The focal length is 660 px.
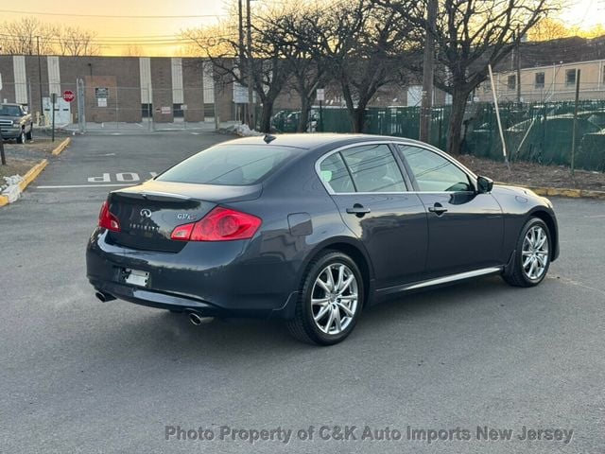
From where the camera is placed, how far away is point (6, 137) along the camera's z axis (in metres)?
28.3

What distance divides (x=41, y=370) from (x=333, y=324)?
212cm

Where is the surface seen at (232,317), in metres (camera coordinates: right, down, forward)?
(-0.49, 0.63, 4.60)

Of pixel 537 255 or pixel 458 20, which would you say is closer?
pixel 537 255

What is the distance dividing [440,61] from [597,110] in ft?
17.8

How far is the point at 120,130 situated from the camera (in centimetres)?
5075

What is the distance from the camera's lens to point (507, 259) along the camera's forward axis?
6.60 meters

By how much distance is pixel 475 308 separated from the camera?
6.14m

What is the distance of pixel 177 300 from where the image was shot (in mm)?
4586

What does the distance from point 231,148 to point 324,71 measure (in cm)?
2656

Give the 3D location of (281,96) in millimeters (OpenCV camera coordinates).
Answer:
(-2248, -13737, 70125)

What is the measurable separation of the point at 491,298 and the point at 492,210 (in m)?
0.87

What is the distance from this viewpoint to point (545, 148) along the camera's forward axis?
18984mm

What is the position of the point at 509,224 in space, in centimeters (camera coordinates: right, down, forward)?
(204, -2, 652)

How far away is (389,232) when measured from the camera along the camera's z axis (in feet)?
17.7

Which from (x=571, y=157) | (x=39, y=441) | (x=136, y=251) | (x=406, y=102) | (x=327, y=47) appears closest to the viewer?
(x=39, y=441)

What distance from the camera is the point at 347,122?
108 feet

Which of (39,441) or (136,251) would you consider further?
(136,251)

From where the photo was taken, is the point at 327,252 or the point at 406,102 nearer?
the point at 327,252

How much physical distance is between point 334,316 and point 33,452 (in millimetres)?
2355

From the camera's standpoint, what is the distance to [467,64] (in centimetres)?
2033

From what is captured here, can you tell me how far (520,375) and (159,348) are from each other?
2637 millimetres

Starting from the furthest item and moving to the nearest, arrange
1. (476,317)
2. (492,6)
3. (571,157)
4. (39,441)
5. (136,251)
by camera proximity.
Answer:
(492,6), (571,157), (476,317), (136,251), (39,441)
